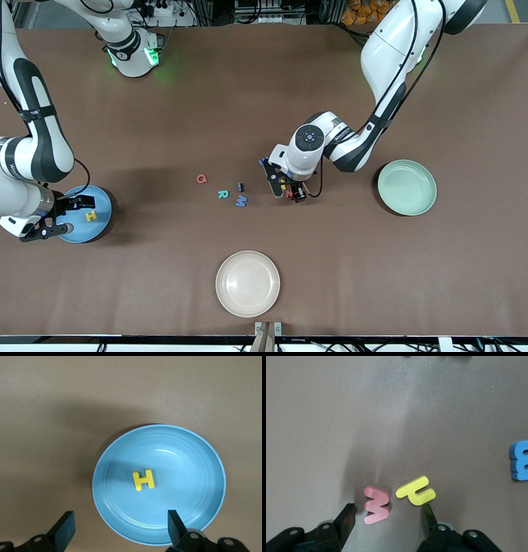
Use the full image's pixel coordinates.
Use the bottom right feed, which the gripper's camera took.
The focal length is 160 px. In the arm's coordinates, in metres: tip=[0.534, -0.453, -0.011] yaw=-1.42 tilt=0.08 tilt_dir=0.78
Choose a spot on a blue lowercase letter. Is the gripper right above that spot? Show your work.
Blue lowercase letter: pixel (520, 460)
Spot straight below the gripper: (388, 515)
Error right in the image ≈ 0.124 m
Error up in the image ≈ 0.056 m
Image right, in the arm's axes = (cos(yaw), sin(yaw)) = (cos(-1.42), sin(-1.42)) = (0.150, -0.989)
Image up, in the arm's axes = (-sin(yaw), cos(yaw)) = (0.989, 0.150)
Move = error right × image right + error up × image up = 0.124 × (0.150, -0.989) + 0.056 × (0.989, 0.150) = (0.074, -0.114) m
Target = tip + move = (0.534, -0.453) + (0.074, -0.114) = (0.608, -0.567) m
Length of the move = √(0.074² + (-0.114)²) = 0.136 m
Lined up (within 0.02 m)? 0.136 ≥ 0.02, so no
